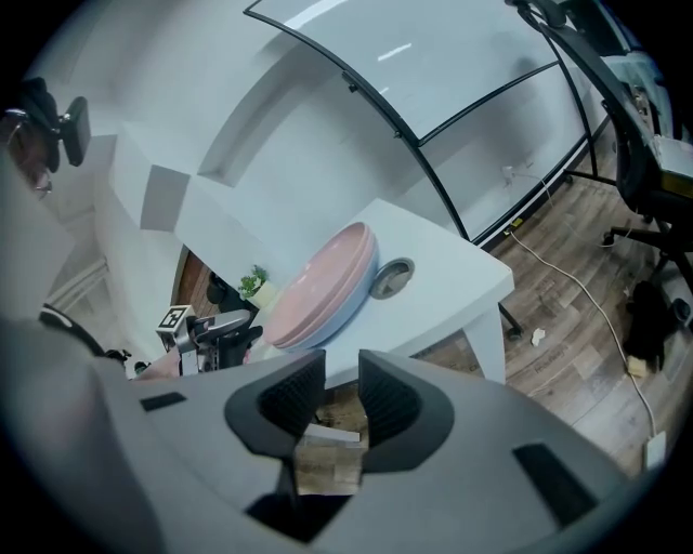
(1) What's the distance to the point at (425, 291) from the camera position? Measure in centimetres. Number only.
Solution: 15
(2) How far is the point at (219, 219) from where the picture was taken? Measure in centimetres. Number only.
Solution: 67
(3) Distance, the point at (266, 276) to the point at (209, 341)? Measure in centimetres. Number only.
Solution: 62
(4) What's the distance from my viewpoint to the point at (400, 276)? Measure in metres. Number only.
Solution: 0.19
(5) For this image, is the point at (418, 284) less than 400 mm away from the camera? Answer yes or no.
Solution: yes
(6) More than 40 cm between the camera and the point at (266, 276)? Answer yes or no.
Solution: yes
